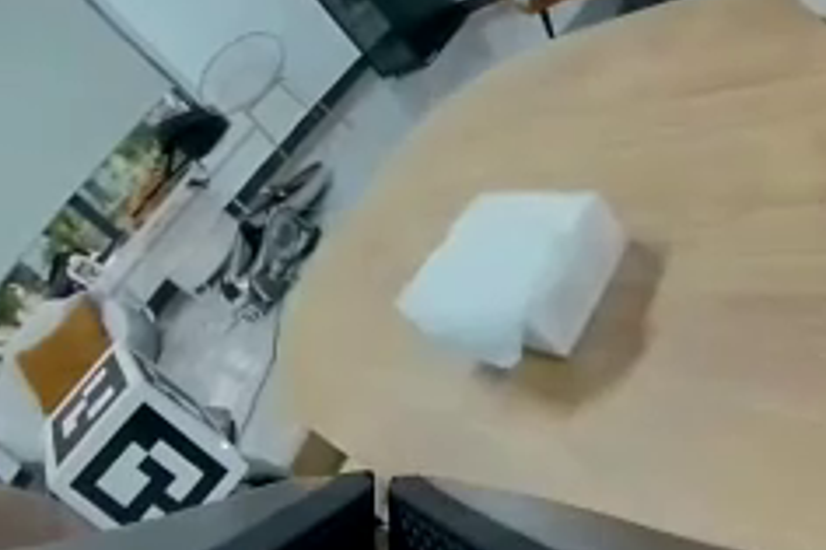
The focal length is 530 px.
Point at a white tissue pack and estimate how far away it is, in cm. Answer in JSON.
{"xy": [512, 271], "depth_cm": 27.5}
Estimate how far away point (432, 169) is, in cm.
57.8
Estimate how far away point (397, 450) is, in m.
0.32
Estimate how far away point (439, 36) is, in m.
2.52
